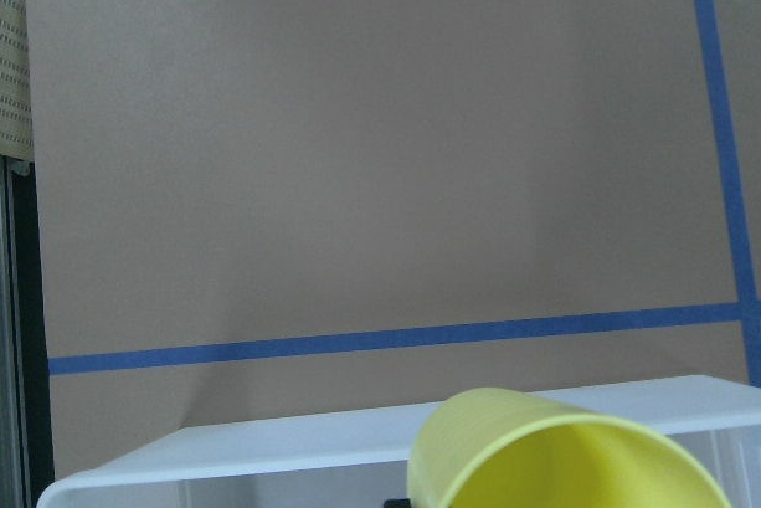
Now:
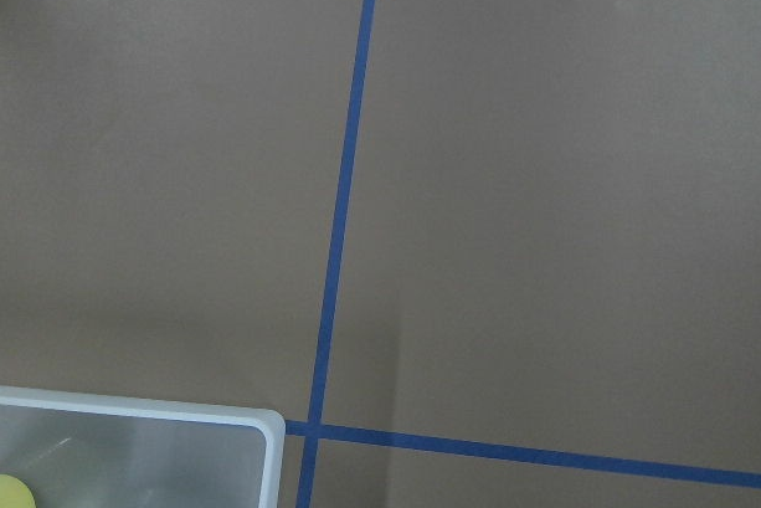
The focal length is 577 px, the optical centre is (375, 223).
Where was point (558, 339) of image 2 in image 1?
out of view
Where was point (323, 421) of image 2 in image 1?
[759, 297]
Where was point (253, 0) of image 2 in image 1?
out of view
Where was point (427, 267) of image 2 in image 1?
out of view
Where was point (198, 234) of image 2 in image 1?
[511, 87]
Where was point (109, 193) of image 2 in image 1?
[375, 61]
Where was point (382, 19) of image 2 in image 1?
out of view
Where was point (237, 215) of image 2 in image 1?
[559, 50]
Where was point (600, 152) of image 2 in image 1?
out of view
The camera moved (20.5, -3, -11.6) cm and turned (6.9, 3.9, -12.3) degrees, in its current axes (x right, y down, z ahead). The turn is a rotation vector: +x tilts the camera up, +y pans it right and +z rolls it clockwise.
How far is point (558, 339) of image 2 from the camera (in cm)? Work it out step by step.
In image 1: out of view, so can't triangulate
Estimated depth: about 44.1 cm
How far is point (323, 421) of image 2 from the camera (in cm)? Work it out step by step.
In image 1: (759, 297)
Lens distortion: small
Without the rotation = (759, 297) rotated by (-6.9, -3.9, 12.3) degrees = (684, 440)
Parallax in x = 684 - 323 = 361 px
Pixels from centre = 684 - 375 = 309 px
Depth = (focal length * move right - pixels from centre * move ahead) / parallax = (577 * 20.5 - 309 * (-11.6)) / 361 = (11828.5 - (-3584.4)) / 361 = 15412.9 / 361 = 42.7 cm
